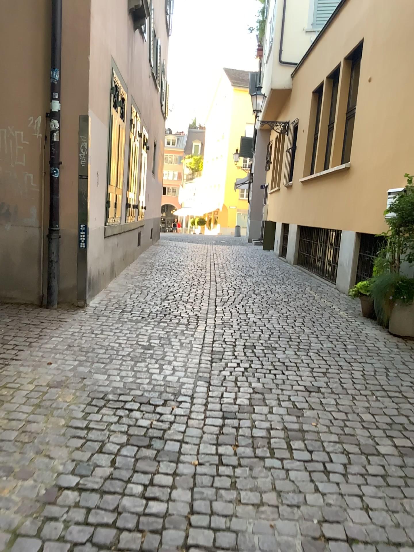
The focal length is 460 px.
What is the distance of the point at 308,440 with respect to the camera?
2.52 m

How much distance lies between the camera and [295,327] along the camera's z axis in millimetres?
4836

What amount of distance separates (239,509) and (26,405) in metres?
1.44

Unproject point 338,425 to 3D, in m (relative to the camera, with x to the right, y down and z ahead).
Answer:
(0.78, 0.92, 2.72)

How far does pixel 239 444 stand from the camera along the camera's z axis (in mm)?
2445

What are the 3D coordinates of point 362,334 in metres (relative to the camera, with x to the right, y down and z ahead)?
(1.63, 0.67, 4.80)

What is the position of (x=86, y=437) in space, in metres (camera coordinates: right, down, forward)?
(-0.62, 0.87, 2.39)

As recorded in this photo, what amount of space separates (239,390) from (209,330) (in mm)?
1445

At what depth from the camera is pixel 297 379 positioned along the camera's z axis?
11.2 ft

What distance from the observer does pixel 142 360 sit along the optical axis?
3.62 meters

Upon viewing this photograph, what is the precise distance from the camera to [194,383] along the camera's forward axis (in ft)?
10.6

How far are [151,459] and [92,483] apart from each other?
1.08ft

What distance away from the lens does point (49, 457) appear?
217cm

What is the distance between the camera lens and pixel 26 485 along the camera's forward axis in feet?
6.42

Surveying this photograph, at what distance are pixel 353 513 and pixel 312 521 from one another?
0.20 metres

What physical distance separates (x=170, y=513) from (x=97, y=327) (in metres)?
2.66

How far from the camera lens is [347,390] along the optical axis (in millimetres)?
3264
